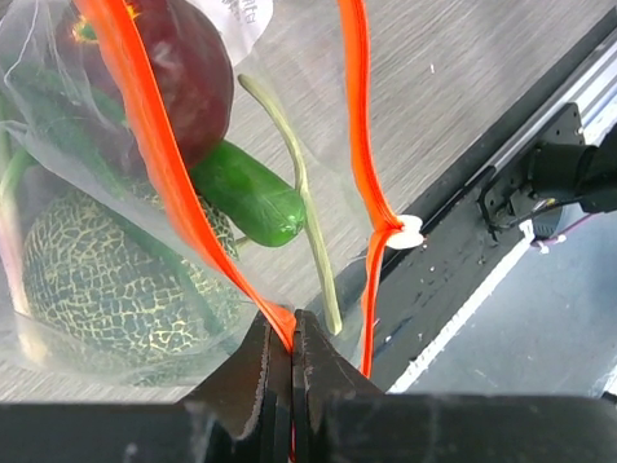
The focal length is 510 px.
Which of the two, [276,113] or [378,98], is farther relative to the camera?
[378,98]

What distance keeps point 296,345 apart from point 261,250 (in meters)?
0.301

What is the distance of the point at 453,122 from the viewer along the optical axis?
51.6cm

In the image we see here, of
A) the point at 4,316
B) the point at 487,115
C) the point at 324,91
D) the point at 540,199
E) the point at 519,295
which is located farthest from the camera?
the point at 519,295

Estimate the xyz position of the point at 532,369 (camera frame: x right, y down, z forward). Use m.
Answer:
(0.304, 0.187, 0.684)

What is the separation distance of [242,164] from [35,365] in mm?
199

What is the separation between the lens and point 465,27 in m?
0.504

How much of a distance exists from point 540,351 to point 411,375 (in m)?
0.257

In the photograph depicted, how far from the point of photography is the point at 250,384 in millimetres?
86

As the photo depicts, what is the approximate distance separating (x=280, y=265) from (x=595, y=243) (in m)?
0.535

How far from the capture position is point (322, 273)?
0.434 meters

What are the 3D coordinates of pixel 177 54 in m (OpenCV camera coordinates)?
(-0.050, -0.067, 0.195)

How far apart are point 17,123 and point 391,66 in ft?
1.000

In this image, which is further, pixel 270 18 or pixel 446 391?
pixel 446 391

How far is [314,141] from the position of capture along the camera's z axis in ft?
1.382

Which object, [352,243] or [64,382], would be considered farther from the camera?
[352,243]

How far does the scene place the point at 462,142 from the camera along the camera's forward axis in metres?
0.529

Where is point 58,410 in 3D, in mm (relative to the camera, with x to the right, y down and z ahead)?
(-17, 12, 33)

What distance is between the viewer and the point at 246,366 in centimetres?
9.5

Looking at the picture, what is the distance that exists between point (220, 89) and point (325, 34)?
8.68 inches

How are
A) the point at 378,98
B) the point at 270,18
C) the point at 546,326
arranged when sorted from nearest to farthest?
1. the point at 270,18
2. the point at 378,98
3. the point at 546,326

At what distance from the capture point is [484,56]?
527 mm

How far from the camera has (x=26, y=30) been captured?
0.282 metres
